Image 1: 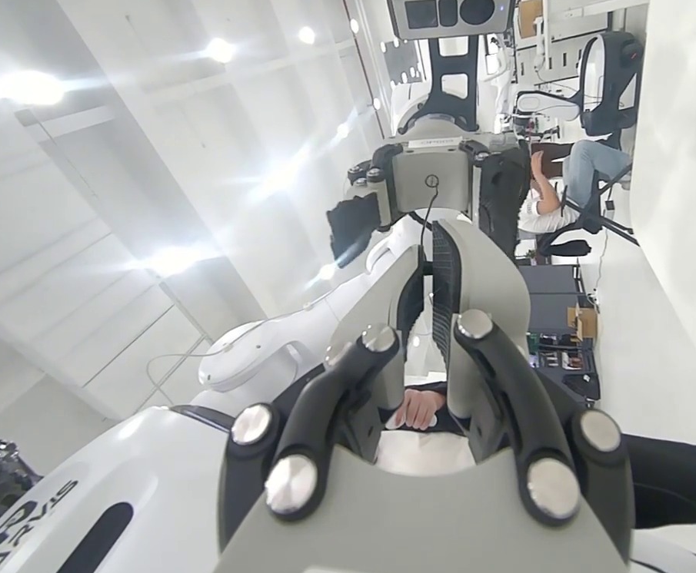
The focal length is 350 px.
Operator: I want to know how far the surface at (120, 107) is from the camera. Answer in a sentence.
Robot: By my estimate, the surface at (120, 107) is 3.44m from the camera.
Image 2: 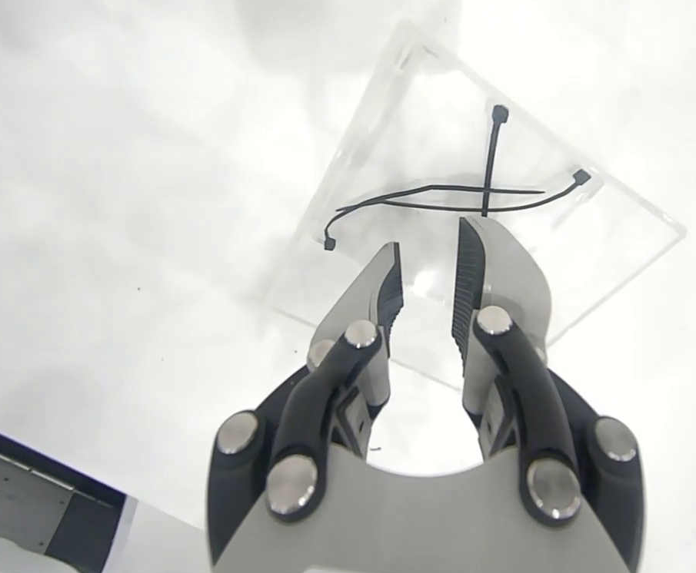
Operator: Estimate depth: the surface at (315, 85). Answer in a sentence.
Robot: The distance between the lens and the surface at (315, 85) is 0.12m.
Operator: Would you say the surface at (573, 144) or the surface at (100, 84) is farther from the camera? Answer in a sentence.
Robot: Out of the surface at (573, 144) and the surface at (100, 84), the one further from the camera is the surface at (100, 84).
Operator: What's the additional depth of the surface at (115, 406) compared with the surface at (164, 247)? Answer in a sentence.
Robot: The depth gap between the surface at (164, 247) and the farther surface at (115, 406) is 0.08m.
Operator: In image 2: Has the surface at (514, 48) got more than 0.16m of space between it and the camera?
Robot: No.
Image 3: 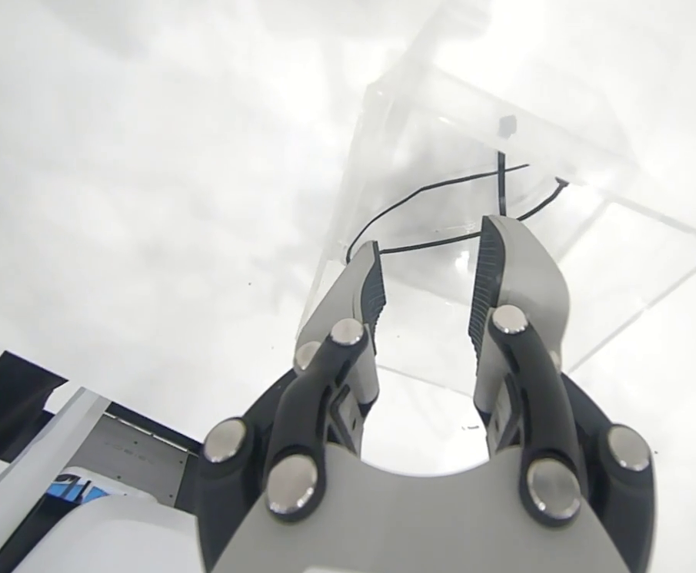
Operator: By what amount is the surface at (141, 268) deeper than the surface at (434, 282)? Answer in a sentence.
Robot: Along the depth axis, the surface at (141, 268) lies beyond the surface at (434, 282) by 0.04m.
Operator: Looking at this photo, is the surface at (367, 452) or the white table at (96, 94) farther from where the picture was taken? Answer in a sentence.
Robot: Checking the surface at (367, 452) against the white table at (96, 94), the farther from the camera turns out to be the surface at (367, 452).
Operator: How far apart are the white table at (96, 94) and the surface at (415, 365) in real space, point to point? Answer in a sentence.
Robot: In the real scene, the white table at (96, 94) and the surface at (415, 365) are separated by 0.18m, point to point.
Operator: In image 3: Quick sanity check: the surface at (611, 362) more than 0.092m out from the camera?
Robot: Yes.
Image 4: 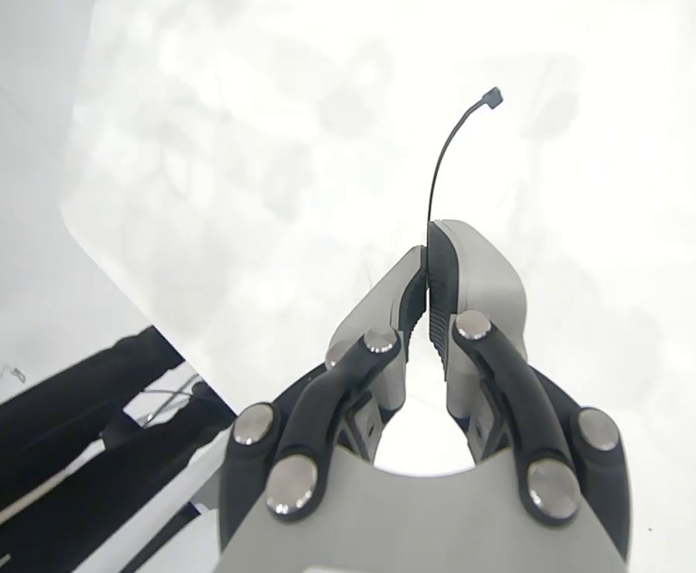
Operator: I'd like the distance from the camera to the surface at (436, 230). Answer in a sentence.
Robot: Looking through the camera, the surface at (436, 230) is about 0.11m away.
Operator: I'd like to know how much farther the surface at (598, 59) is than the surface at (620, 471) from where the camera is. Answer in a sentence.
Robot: The distance from the camera to the surface at (598, 59) minus the distance to the surface at (620, 471) comes out to 0.07m.
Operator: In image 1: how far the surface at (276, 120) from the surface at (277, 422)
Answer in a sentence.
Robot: The 3D distance between the surface at (276, 120) and the surface at (277, 422) comes to 5.04m.
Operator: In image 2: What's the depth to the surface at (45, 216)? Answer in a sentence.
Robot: From where the picture was taken, the surface at (45, 216) is about 0.17m away.
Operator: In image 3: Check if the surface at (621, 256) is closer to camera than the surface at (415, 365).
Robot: Yes.
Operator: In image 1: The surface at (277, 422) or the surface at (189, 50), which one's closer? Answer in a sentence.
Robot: Between the surface at (189, 50) and the surface at (277, 422), the one more in the foreground is the surface at (277, 422).
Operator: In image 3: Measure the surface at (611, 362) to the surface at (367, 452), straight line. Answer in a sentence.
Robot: The real-world distance between the surface at (611, 362) and the surface at (367, 452) is approximately 0.19m.
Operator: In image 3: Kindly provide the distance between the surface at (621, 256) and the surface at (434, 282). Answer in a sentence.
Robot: The surface at (621, 256) and the surface at (434, 282) sit about 0.08m from each other.
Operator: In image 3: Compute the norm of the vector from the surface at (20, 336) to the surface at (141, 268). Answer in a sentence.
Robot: The distance separating the surface at (20, 336) and the surface at (141, 268) is roughly 0.13m.
